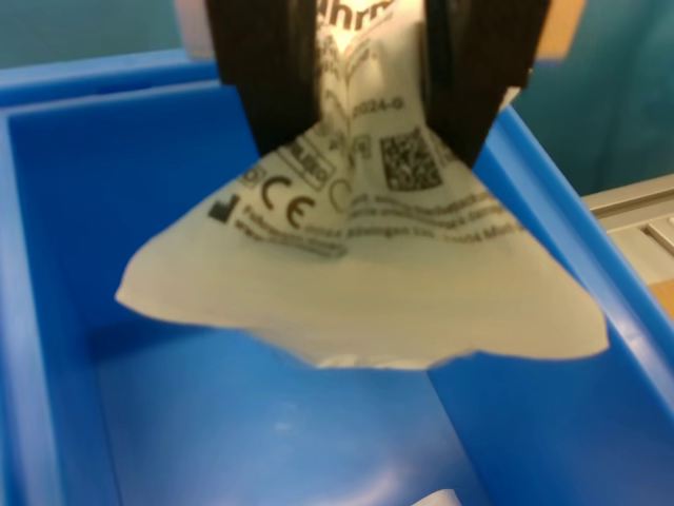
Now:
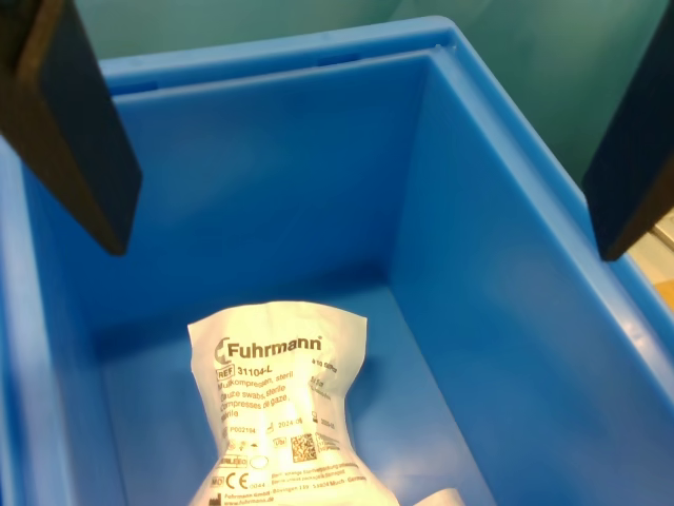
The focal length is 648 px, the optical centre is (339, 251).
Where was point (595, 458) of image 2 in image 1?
[590, 459]
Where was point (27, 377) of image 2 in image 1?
[17, 380]
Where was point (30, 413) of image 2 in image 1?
[19, 416]
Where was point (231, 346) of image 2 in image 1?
moved
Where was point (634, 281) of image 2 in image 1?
[628, 282]
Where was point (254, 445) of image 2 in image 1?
moved
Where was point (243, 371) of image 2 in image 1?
moved
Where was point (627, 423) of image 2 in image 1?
[621, 424]
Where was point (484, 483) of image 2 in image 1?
[480, 484]
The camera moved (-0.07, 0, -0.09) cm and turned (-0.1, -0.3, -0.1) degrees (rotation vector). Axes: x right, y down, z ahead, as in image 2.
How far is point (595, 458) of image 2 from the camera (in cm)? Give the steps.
In image 1: (590, 459)
Lens distortion: small
Corrected for the turn = (590, 459) rotated by (0.1, 0.3, 0.1) degrees = (593, 459)
Parallax in x = 593 - 595 = -2 px, too small to triangulate
Estimated depth: about 18.0 cm
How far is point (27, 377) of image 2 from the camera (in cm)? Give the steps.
In image 1: (17, 380)
Lens distortion: small
Corrected for the turn = (17, 380) rotated by (0.1, 0.3, 0.1) degrees = (21, 378)
Parallax in x = 21 - 27 = -6 px, too small to triangulate
Estimated depth: about 13.6 cm
